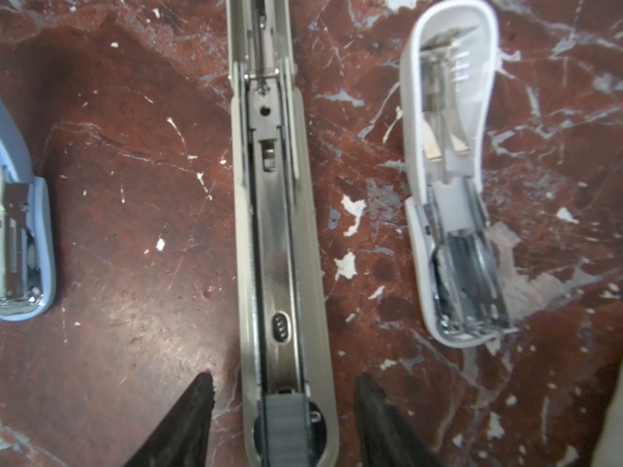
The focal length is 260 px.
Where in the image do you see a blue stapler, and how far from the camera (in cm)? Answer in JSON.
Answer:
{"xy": [8, 226], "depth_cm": 9.2}

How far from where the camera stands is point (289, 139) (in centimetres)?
9.4

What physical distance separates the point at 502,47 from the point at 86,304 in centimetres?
21.9

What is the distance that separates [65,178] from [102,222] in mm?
28

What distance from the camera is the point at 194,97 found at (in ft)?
0.395

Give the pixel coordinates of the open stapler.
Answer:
(277, 242)

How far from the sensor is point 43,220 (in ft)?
0.336

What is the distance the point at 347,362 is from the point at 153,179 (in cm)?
11.4

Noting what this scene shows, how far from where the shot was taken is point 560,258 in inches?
4.88

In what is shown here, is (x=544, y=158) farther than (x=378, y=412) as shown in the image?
Yes

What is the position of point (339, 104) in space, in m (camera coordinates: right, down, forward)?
(0.012, -0.056, 0.125)

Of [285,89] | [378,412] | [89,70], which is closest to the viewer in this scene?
[378,412]

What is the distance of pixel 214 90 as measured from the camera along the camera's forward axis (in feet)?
0.398

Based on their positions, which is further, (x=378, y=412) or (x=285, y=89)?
(x=285, y=89)

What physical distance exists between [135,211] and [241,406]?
3.65 inches

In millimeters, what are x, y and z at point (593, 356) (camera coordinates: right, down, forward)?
(111, 46, 120)

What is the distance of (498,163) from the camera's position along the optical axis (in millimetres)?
127

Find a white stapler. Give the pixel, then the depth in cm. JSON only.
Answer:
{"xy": [450, 203], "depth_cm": 10.7}

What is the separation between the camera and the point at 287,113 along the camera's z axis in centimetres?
9.5

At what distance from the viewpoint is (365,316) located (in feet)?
0.376
